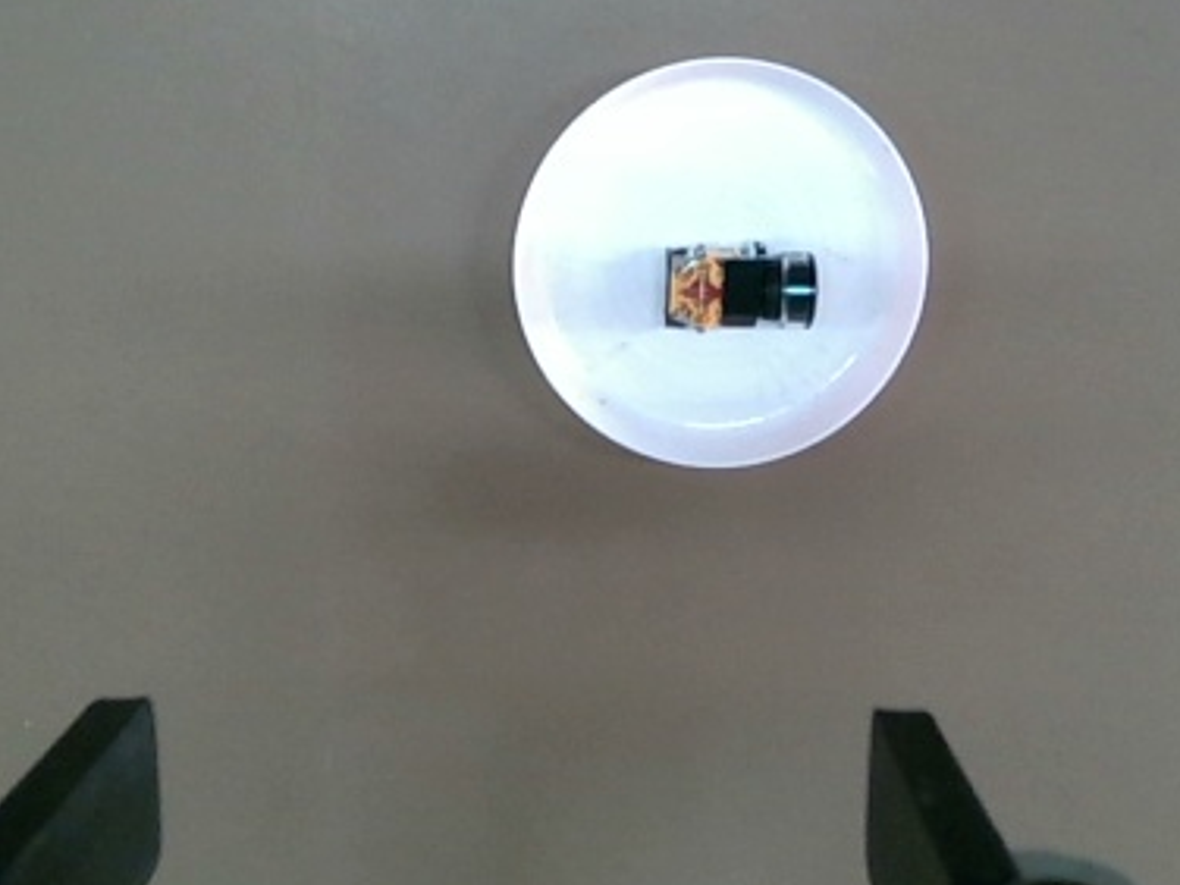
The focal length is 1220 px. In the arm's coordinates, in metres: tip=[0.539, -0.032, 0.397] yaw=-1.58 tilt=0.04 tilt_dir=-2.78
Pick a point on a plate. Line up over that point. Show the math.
Plate: at (717, 149)
Going straight down, the gripper lands at: (556, 291)
Gap right in the picture ≈ 0.073 m
Gap up in the picture ≈ 0.064 m
Picture right, in the arm's axes = (cos(yaw), sin(yaw)) = (cos(-1.58), sin(-1.58)) = (-0.009, -1.000)
Picture up, in the arm's axes = (-sin(yaw), cos(yaw)) = (1.000, -0.009)
Move = gap right · picture right + gap up · picture up = 0.073 · (-0.009, -1.000) + 0.064 · (1.000, -0.009) = (0.063, -0.074) m
Target = tip + move = (0.539, -0.032) + (0.063, -0.074) = (0.602, -0.106) m
Distance to move = √(0.063² + (-0.074)²) = 0.097 m
Lined up before the move (within 0.02 m)? 0.097 ≥ 0.02, so no
